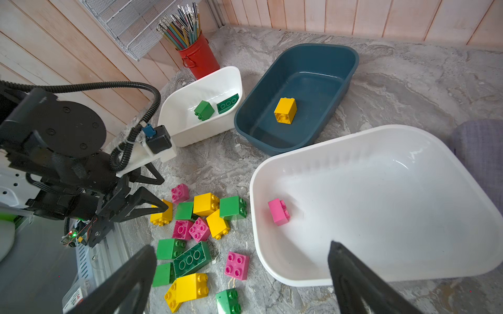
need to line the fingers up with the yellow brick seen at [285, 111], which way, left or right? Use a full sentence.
Relative to the gripper, the yellow brick seen at [285, 111] is on the right.
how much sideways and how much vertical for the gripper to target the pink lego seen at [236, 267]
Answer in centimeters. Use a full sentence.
To point right at the pink lego seen at [236, 267], I need to shift 0.3 centimeters left and 18.5 centimeters down.
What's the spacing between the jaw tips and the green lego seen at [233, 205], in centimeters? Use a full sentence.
The straight-line distance between the gripper tips and the green lego seen at [233, 205] is 22.1 centimeters.
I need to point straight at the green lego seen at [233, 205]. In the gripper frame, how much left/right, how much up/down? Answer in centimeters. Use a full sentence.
In the gripper frame, pointing the fingers straight at the green lego seen at [233, 205] calls for a shift of 0.9 centimeters left and 13.0 centimeters down.
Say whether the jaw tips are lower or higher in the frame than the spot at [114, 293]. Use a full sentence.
The jaw tips are higher in the frame.
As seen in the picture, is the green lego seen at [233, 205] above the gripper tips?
Yes.
